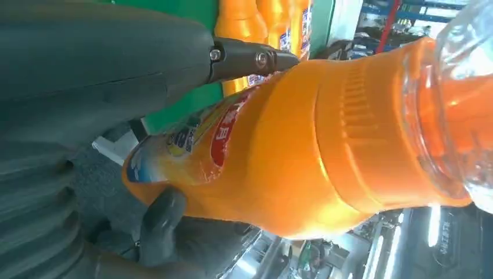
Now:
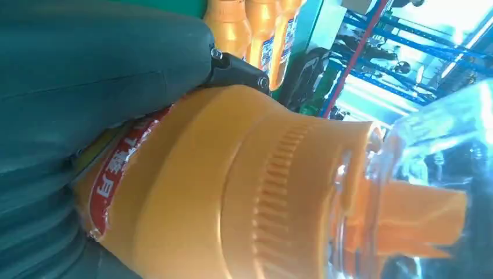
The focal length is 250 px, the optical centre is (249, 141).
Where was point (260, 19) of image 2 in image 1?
[272, 12]
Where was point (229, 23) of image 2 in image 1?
[242, 20]
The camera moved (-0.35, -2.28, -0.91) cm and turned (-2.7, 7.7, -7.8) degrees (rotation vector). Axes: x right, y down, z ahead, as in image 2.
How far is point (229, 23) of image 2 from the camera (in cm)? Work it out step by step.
Same point in image 1: (242, 20)
Lens distortion: small
Without the rotation = (242, 20) rotated by (2.7, -7.7, 7.8) degrees = (226, 2)
Parallax in y = 2 - 23 = -21 px
Pixels from centre = 2 - 141 = -139 px
Depth = (focal length · move down - pixels from centre · move ahead) / parallax = (250 · (-2.28) - (-139) · (-0.91)) / (-21) = (-570 - 126.49) / (-21) = -696.49 / (-21) = 33.2 cm
